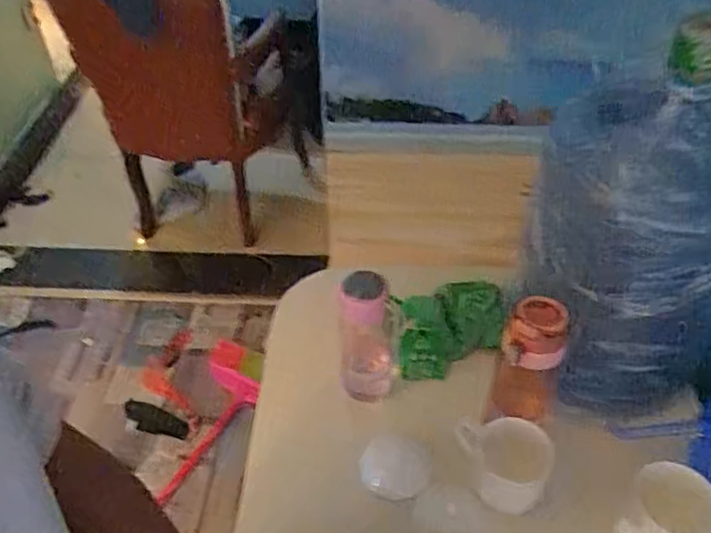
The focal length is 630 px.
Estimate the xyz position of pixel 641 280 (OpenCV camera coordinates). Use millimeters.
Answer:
(314, 15, 694)

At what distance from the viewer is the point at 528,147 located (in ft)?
4.755

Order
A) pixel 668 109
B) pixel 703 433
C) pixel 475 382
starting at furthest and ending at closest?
pixel 475 382
pixel 703 433
pixel 668 109

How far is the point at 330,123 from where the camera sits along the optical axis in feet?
5.383

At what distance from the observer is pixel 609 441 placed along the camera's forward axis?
0.736 m

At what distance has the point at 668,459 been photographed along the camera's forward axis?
2.313 feet

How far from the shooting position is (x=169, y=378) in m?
1.828

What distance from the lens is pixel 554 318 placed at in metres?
0.692

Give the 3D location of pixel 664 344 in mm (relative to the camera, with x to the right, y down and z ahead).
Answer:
(350, 89, 716)

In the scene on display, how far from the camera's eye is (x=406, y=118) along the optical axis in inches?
59.23

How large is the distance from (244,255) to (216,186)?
0.307 metres

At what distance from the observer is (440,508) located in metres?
0.750

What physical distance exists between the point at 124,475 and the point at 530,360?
41.5cm

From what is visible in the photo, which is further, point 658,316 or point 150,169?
point 150,169

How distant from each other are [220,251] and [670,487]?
6.198ft

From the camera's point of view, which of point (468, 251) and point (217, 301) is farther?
point (217, 301)

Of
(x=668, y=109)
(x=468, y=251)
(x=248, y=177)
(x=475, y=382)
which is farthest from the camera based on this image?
(x=248, y=177)

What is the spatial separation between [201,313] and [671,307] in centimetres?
157.9

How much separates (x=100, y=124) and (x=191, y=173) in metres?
0.410

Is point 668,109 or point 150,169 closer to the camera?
point 668,109

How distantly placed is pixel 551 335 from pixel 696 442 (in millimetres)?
218

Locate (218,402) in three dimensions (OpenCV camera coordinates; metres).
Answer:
(-0.387, 0.383, 1.781)

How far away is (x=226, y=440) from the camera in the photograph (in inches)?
67.84
